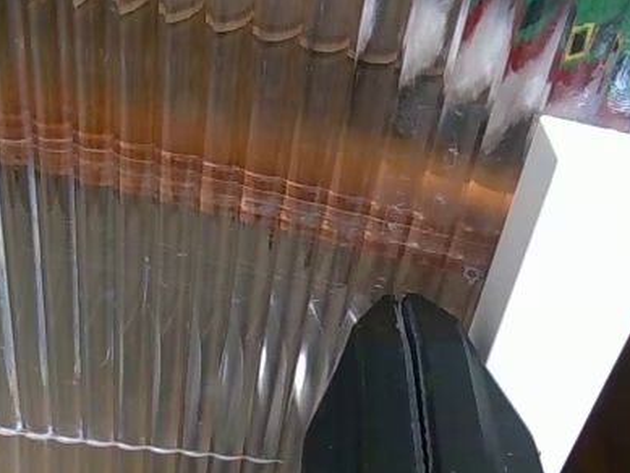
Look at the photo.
Pixel [12, 303] appears at a camera distance of 16 cm.
The segment joining pixel [177, 374] and pixel [472, 426] has a length of 11 cm.
Of pixel [342, 235] and pixel [177, 374], the one in front from the camera's view is pixel [342, 235].
